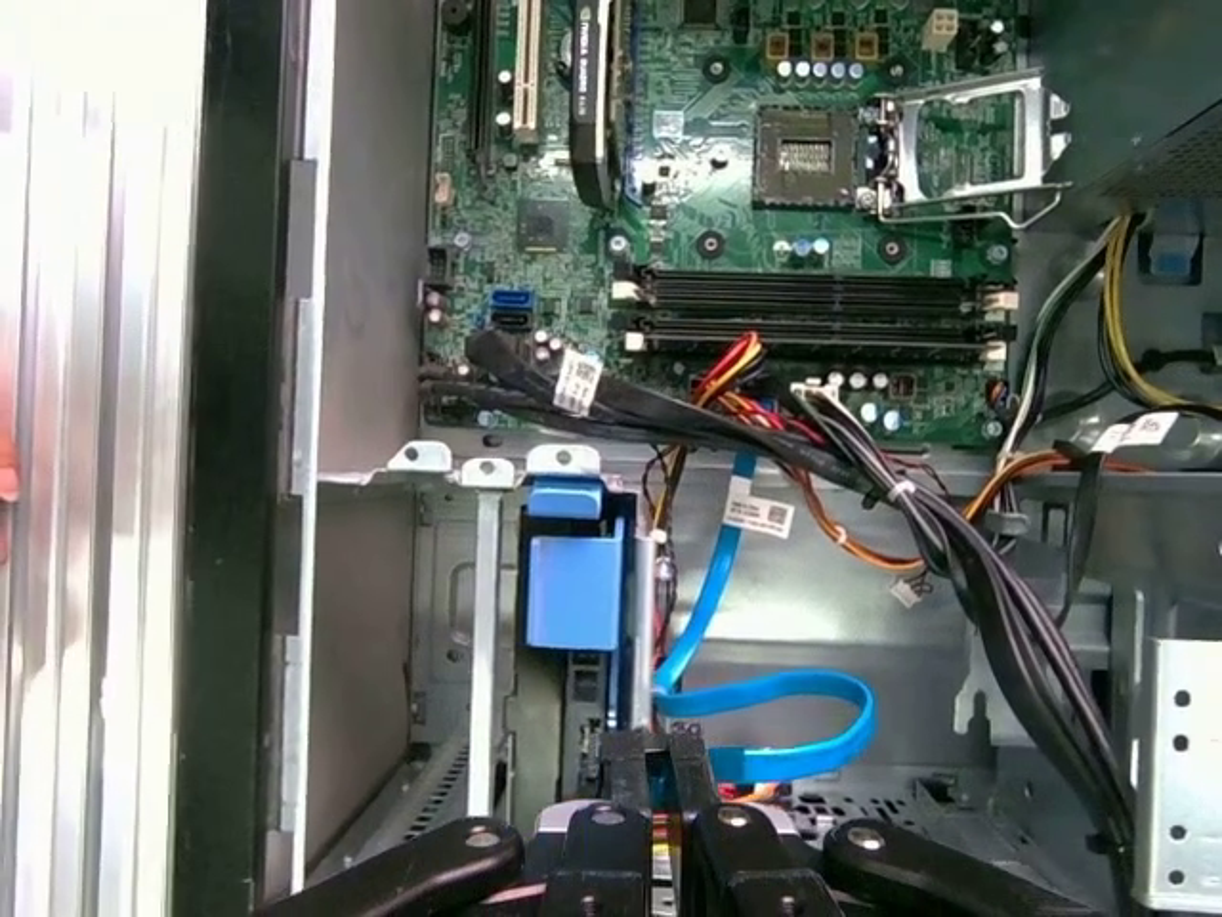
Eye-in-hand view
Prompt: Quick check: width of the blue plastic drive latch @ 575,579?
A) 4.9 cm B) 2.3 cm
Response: B

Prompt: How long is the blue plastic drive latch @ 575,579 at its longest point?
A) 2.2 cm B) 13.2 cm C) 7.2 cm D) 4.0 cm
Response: D

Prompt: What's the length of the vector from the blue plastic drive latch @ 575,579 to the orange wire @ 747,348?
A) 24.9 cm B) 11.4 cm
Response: B

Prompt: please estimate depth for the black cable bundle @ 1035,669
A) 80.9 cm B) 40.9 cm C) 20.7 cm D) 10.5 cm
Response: C

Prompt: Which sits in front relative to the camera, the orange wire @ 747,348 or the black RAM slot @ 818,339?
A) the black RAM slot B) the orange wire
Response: B

